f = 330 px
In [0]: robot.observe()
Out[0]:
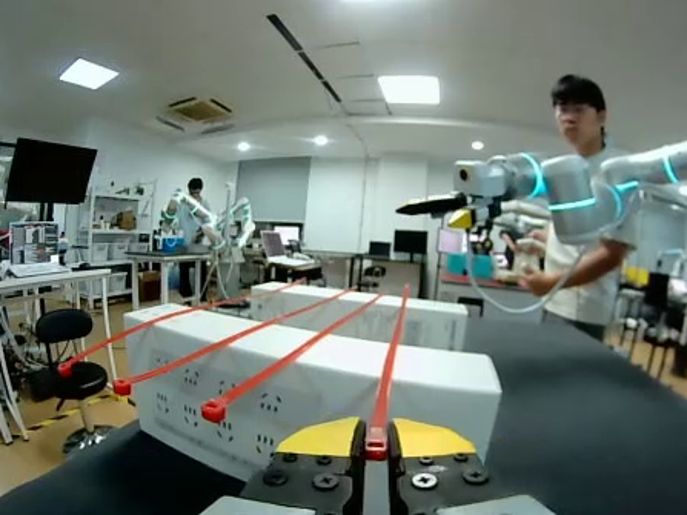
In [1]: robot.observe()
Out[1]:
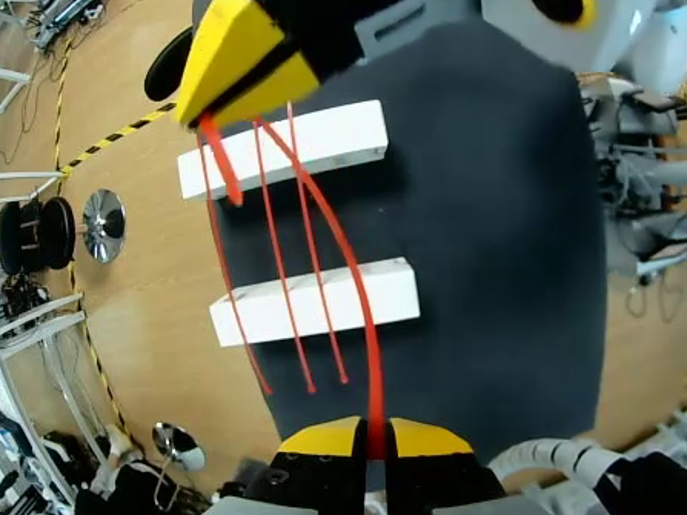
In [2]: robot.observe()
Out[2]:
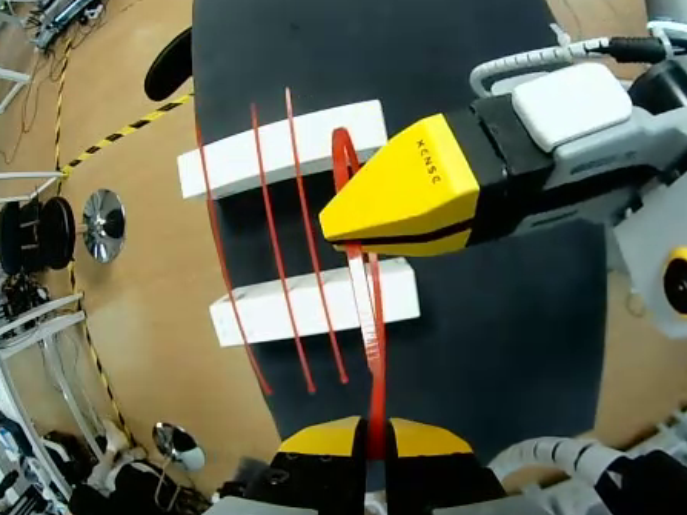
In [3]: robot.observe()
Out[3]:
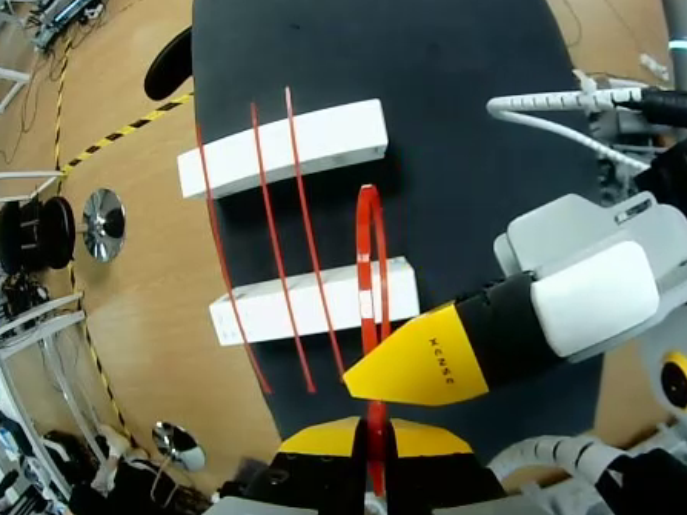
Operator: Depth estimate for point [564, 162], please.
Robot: The image puts point [564, 162] at a depth of 0.5 m.
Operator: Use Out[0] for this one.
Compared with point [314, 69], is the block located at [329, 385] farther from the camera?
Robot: No
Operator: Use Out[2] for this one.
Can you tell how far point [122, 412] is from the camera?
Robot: The image puts point [122, 412] at a depth of 1.6 m.
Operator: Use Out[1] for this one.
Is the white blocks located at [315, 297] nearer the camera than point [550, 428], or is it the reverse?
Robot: Comparing the white blocks located at [315, 297] and point [550, 428], the smaller distance from the camera belongs to the white blocks located at [315, 297].
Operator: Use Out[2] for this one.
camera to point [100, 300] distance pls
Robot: Measured from the camera, point [100, 300] is 1.4 m away.
